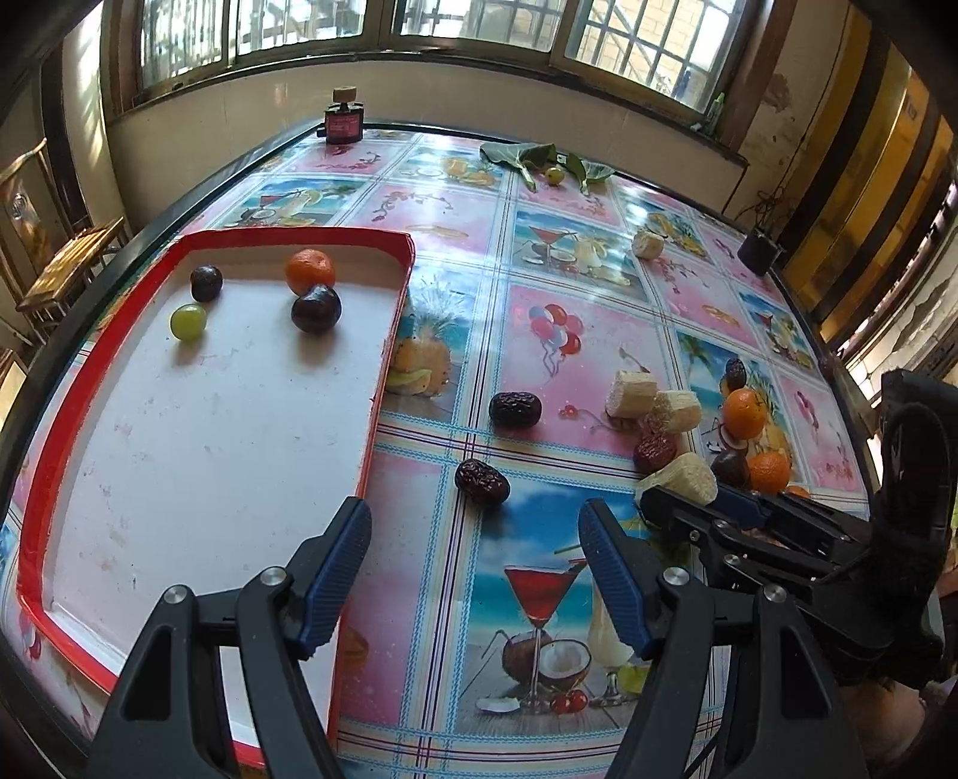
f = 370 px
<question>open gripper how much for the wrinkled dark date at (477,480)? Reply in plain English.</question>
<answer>Something like 1.6 cm.</answer>
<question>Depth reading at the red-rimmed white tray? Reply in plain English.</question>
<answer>That's 14.4 cm.</answer>
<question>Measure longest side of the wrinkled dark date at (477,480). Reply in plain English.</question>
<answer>Maybe 2.5 cm.</answer>
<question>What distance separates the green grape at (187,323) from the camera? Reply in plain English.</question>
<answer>The green grape at (187,323) sits about 16.9 cm away.</answer>
